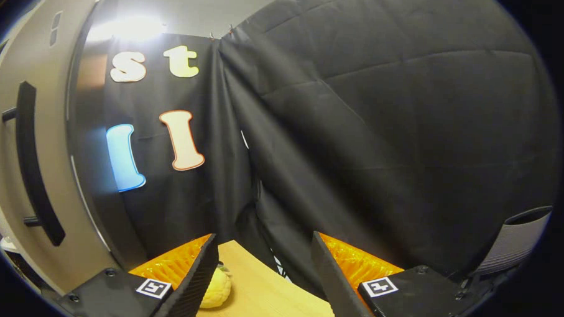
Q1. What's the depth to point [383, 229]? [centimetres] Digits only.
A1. 62.2

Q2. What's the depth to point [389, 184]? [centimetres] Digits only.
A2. 59.3

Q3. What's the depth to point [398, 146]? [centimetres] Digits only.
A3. 55.6

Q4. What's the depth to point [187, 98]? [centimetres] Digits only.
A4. 90.3

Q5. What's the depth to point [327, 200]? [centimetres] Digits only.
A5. 75.0

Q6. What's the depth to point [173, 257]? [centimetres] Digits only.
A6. 9.7

